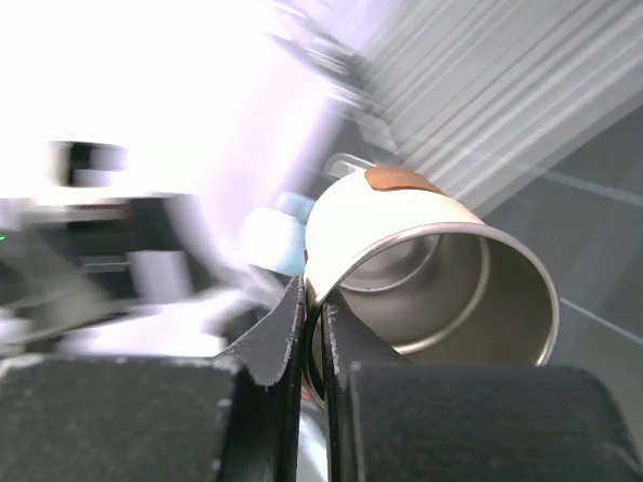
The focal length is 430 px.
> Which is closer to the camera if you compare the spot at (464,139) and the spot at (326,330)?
The spot at (326,330) sits closer.
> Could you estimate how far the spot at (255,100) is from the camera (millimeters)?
747 mm or so.
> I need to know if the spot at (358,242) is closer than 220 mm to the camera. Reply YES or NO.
YES
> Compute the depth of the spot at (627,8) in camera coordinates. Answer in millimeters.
445 mm or so.
